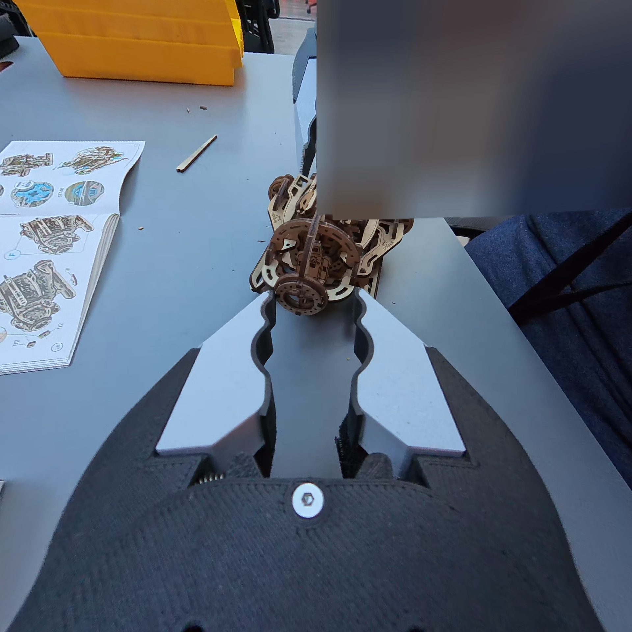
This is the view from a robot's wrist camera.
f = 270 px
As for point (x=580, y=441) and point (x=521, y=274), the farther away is point (x=521, y=274).
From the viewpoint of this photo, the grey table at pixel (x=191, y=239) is 0.24 m away.
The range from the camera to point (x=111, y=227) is 0.23 m.
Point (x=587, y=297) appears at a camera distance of 0.19 m.
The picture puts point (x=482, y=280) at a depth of 0.24 m.
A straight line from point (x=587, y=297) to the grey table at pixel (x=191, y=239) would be 0.31 m long.
